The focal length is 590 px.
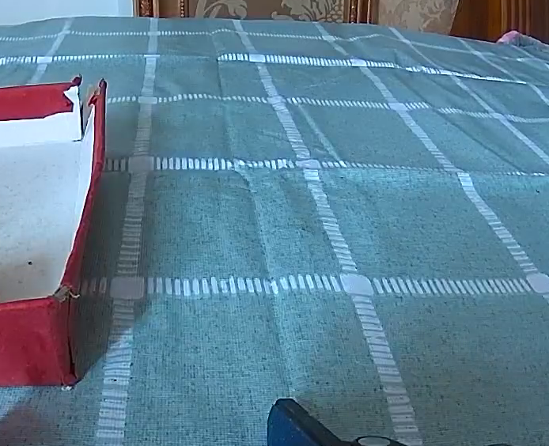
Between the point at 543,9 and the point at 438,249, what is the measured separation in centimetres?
100.3

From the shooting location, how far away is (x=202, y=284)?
220 mm

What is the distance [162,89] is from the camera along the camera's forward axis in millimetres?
411

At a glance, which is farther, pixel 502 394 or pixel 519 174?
pixel 519 174

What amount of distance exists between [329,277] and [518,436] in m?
0.10

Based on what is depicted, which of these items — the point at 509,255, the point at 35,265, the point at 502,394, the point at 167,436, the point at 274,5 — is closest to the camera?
the point at 167,436

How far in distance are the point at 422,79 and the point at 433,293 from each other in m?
0.31

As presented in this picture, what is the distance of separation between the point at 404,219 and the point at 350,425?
132 mm

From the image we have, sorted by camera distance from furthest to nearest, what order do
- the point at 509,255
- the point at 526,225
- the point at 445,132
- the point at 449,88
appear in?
the point at 449,88 → the point at 445,132 → the point at 526,225 → the point at 509,255

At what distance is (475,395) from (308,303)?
0.07m

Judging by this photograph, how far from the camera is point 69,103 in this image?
30.6 cm

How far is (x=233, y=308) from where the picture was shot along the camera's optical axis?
8.29 inches

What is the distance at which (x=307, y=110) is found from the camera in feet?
1.29

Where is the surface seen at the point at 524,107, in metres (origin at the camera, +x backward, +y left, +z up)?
(-0.470, -0.217, 0.099)

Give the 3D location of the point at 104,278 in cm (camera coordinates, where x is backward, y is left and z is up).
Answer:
(-21.7, 6.4, -2.1)

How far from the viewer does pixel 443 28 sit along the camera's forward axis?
1.12 metres

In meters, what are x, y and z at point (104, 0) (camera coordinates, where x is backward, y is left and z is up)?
(-0.864, 0.252, 0.357)

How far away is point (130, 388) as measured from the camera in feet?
0.56

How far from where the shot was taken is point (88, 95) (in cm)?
30.5

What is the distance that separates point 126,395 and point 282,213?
12.6cm

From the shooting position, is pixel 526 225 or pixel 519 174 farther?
pixel 519 174

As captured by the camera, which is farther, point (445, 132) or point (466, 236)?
point (445, 132)

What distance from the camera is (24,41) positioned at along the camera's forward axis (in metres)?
0.53
